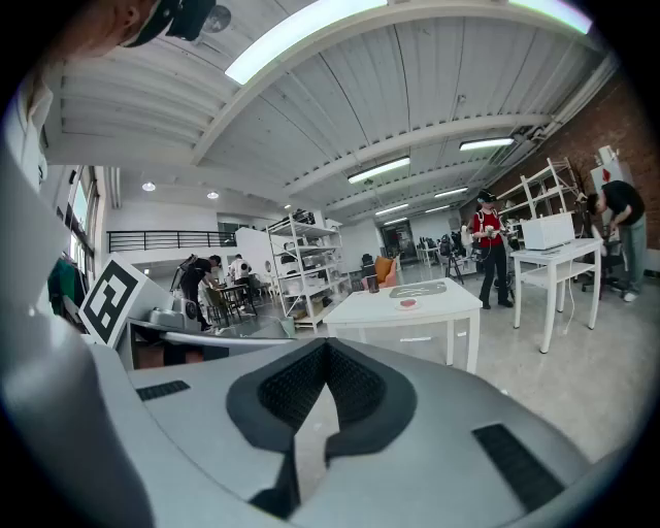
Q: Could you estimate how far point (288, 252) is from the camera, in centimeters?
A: Approx. 260.0 cm.
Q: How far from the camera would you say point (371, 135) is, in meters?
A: Approx. 2.125 m.
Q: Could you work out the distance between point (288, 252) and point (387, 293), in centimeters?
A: Approx. 190.6 cm.
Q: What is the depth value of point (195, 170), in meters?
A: Approx. 1.684 m.
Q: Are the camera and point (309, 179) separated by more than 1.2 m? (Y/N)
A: Y.
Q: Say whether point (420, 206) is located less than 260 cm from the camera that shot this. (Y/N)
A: N.
